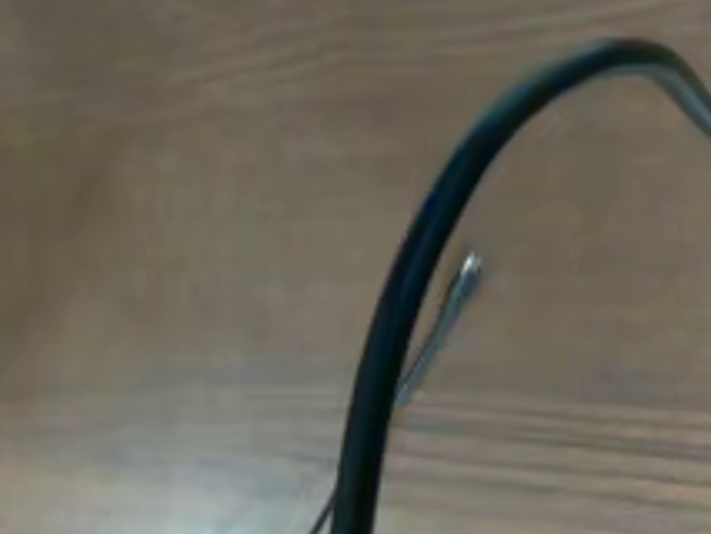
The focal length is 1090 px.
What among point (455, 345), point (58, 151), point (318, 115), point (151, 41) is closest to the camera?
point (455, 345)

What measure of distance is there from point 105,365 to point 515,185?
24.2 centimetres

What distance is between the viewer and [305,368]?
0.48 m

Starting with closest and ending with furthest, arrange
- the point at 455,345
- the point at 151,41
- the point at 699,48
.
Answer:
the point at 699,48
the point at 455,345
the point at 151,41

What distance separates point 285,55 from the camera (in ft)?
1.58

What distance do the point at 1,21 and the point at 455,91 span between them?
27.4 centimetres

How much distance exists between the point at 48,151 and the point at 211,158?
0.11 metres

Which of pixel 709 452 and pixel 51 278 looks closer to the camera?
pixel 709 452

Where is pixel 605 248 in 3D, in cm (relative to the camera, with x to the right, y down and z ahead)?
(9.3, -0.6, 40.7)

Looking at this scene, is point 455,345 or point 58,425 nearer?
point 455,345

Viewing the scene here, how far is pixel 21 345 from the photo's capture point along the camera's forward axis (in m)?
0.59

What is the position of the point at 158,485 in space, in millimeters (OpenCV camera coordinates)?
(-99, 110, 535)

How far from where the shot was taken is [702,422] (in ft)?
1.28

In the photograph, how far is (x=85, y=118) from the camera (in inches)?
21.65

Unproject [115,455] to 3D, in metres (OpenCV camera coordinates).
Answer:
(-0.124, 0.097, 0.550)

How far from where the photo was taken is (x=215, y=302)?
51.1 centimetres

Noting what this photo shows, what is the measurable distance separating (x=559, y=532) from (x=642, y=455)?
0.05 meters

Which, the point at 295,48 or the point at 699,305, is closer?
the point at 699,305

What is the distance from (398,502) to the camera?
0.46 meters

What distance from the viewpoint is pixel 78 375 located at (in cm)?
56.2

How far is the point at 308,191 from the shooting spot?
479 mm

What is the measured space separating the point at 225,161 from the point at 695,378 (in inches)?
9.13

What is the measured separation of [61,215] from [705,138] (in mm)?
327
